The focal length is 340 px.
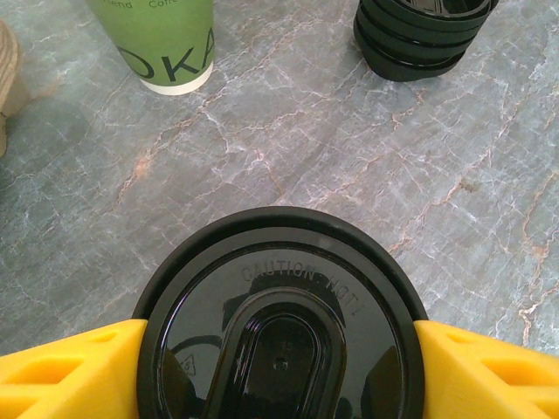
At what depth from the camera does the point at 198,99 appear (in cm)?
26.3

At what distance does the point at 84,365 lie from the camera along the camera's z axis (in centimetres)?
6.7

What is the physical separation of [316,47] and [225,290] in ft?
0.84

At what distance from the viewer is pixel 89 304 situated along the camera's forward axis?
0.699 feet

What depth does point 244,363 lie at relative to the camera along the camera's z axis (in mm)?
83

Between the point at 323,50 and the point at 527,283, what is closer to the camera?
the point at 527,283

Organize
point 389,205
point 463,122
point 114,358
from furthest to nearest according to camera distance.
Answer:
point 463,122, point 389,205, point 114,358

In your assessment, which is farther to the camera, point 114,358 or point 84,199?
point 84,199

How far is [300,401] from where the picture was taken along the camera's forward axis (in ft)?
0.27

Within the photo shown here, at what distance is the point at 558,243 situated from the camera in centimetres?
24.0

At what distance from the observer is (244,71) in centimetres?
27.3

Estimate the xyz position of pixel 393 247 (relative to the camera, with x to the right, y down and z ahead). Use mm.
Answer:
(81, 25, 234)

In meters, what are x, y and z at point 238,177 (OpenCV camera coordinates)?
(-0.026, -0.023, 0.245)

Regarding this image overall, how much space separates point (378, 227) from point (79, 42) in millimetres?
275

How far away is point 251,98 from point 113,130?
0.11m

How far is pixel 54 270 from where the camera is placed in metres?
0.22

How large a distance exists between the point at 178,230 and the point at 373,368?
0.17 metres

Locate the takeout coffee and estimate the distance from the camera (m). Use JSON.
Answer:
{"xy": [279, 332], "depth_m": 0.086}
